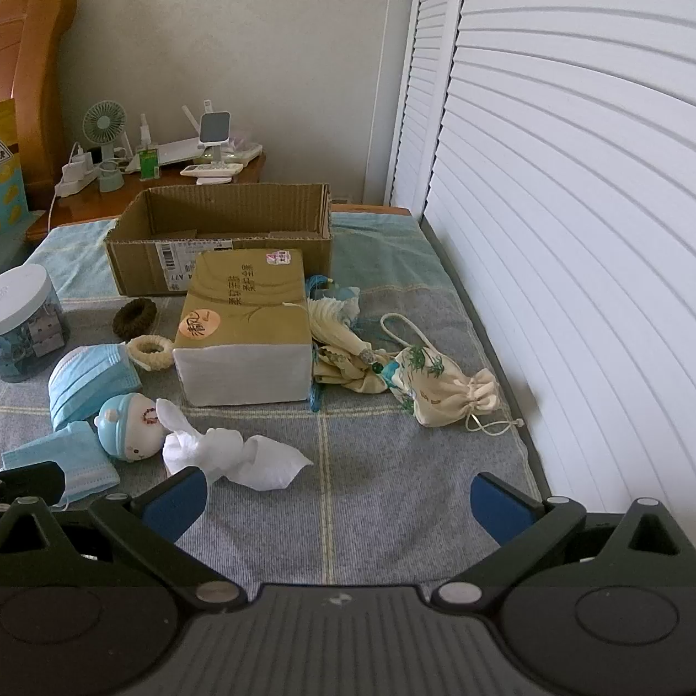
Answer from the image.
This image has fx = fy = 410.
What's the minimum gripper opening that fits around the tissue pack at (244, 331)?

about 92 mm

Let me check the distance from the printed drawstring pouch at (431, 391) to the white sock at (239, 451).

about 140 mm

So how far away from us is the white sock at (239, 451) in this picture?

about 240 mm

